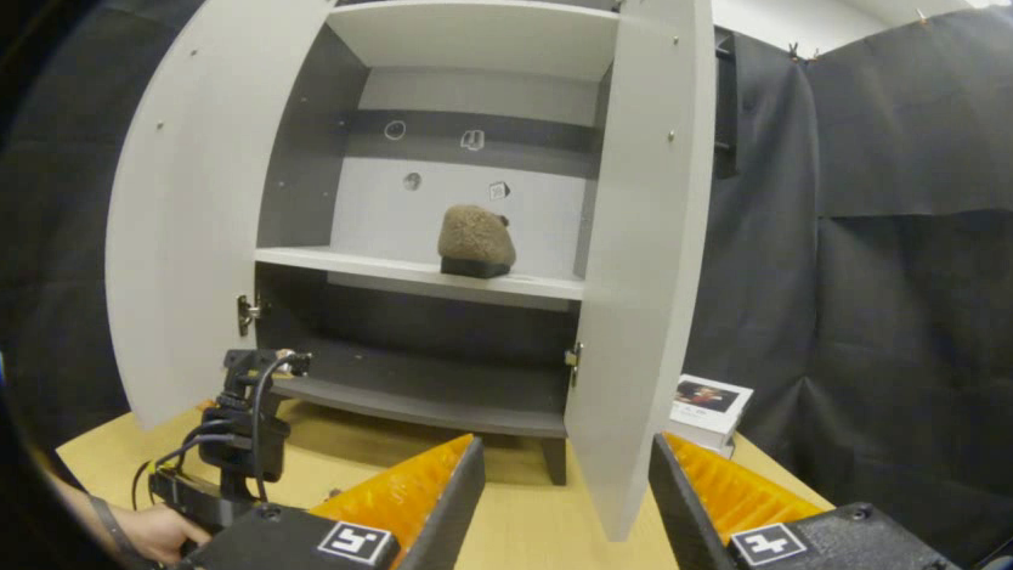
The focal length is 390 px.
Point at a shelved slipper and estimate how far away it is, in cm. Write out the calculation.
Position in the image: (476, 242)
Edges: (437, 242), (511, 242)
Size in pixels = 511 - 437 = 74 px
Actual size: about 8.3 cm
Depth = focal length * actual size / size in pixels = 390 * 8.3 / 74 = 43.7 cm
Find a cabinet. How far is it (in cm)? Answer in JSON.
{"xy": [465, 35], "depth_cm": 50.5}
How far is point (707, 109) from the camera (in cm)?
19.9
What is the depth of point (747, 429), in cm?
108.6
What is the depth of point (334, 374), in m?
0.486
